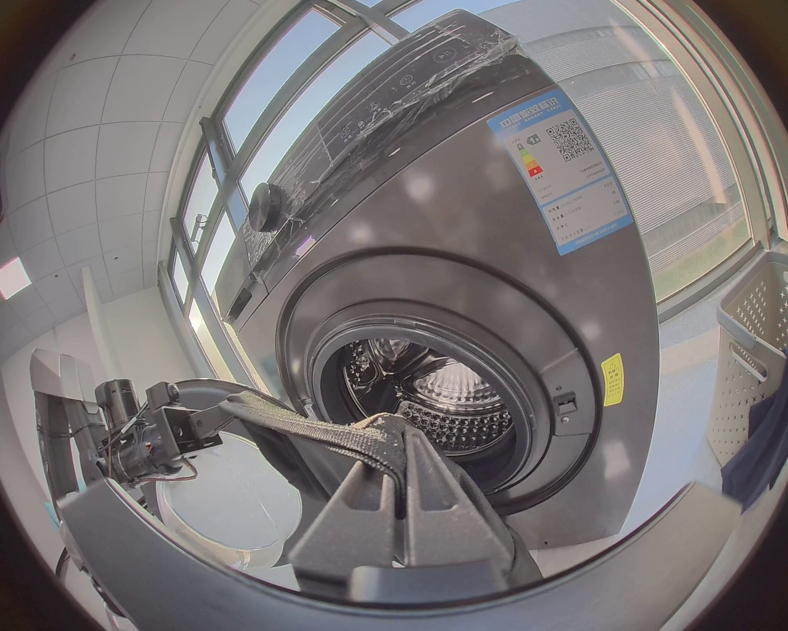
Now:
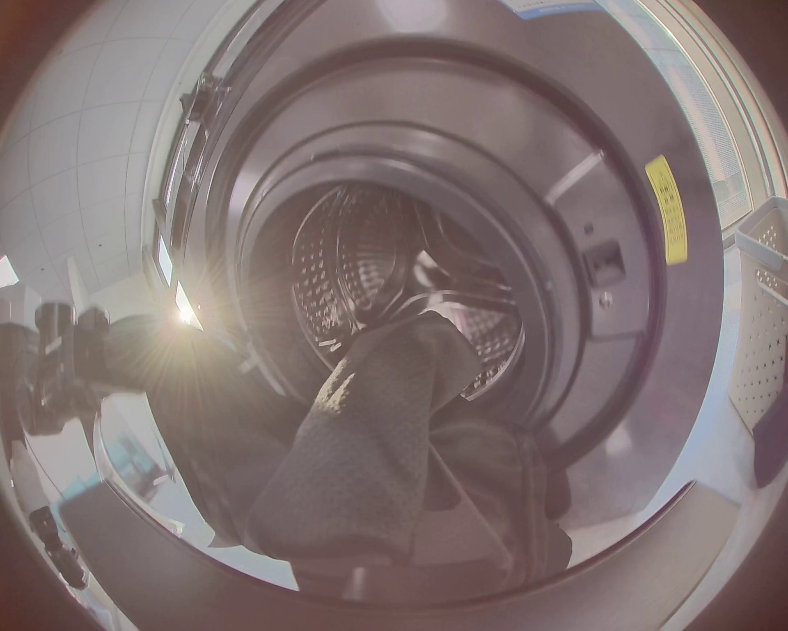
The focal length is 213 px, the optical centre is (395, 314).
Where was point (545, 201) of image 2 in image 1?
[537, 373]
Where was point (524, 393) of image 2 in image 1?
[515, 459]
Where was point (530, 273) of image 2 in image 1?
[521, 407]
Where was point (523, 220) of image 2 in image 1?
[521, 382]
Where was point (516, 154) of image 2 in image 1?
[525, 347]
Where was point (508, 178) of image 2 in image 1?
[517, 358]
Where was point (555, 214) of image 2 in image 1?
[540, 379]
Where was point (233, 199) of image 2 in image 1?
[305, 309]
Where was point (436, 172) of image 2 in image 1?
[475, 354]
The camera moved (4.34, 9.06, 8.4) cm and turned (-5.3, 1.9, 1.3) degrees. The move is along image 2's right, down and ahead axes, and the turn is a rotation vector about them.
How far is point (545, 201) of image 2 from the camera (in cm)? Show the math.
Match in image 1: (537, 373)
Lens distortion: too large to triangulate
Estimated depth ≈ 8.7 cm
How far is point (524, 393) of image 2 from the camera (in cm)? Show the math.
Match in image 1: (515, 459)
Lens distortion: too large to triangulate
Estimated depth ≈ 13.5 cm
